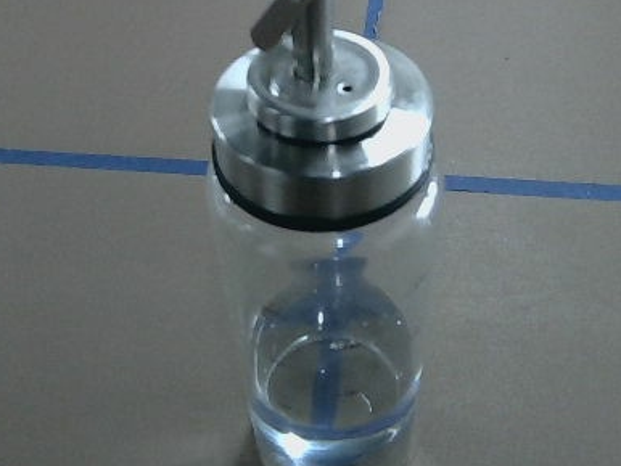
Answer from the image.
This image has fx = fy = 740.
> At what distance from the camera does the spot at pixel (356, 453) appear? I need it in inches.
9.6 inches or so.
> At what distance from the camera does the spot at pixel (412, 159) appear? I need it in inches.
6.3 inches or so.
> At what distance from the camera does the spot at pixel (620, 195) appear? I need it in inches.
14.1 inches or so.
> At what distance from the camera does the spot at pixel (579, 453) appear? I need it in inches.
11.2 inches or so.
> At what distance from the camera does the spot at pixel (61, 148) appear? I need it in inches.
15.6 inches or so.
